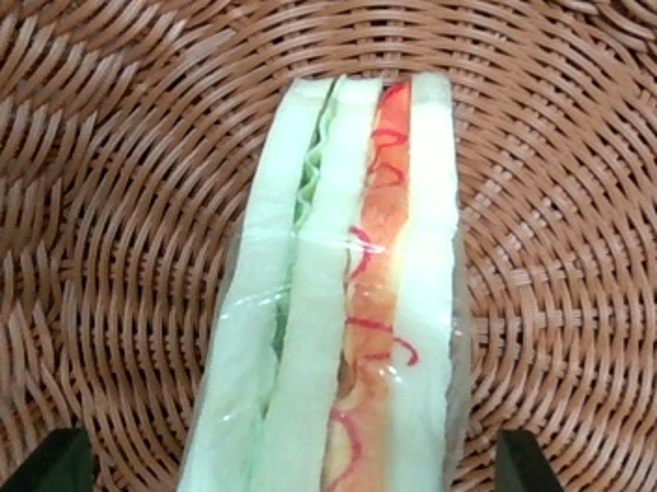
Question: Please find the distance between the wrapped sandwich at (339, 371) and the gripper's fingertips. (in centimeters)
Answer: 2.9

